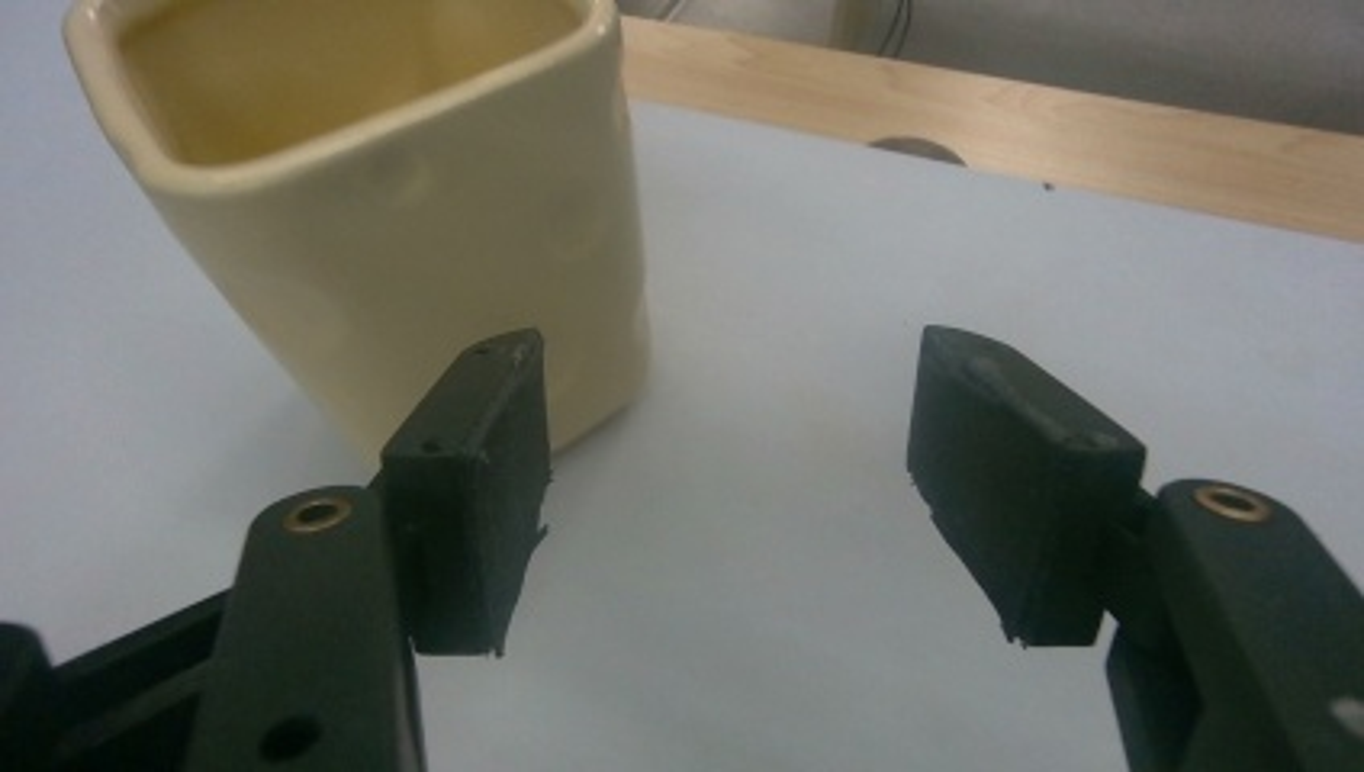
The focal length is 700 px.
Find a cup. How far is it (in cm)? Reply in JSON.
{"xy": [371, 146], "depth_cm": 10.8}
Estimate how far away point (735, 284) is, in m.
0.232
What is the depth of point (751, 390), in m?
0.207
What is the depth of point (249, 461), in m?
0.199
